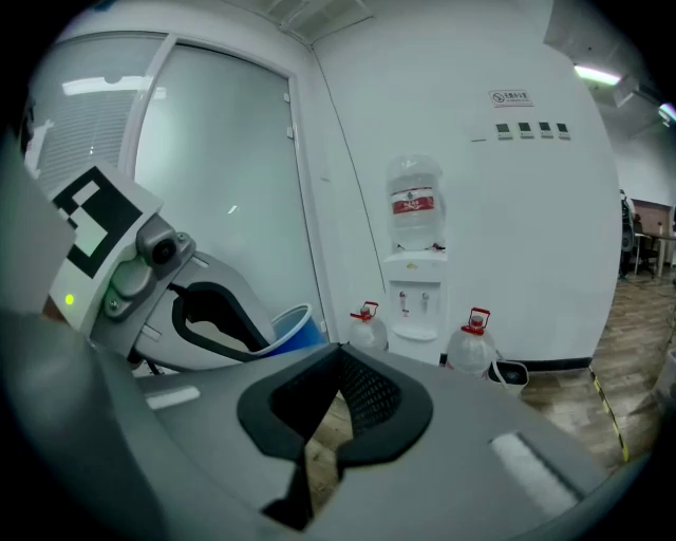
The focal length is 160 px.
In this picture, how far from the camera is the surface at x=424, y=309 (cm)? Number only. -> 72.9
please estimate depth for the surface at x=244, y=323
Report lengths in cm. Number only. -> 10.9
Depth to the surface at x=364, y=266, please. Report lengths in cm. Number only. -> 112.1
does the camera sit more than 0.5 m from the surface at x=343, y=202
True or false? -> true
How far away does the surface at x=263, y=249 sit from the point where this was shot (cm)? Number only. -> 80.6
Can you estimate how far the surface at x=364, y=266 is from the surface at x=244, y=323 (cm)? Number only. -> 104.3
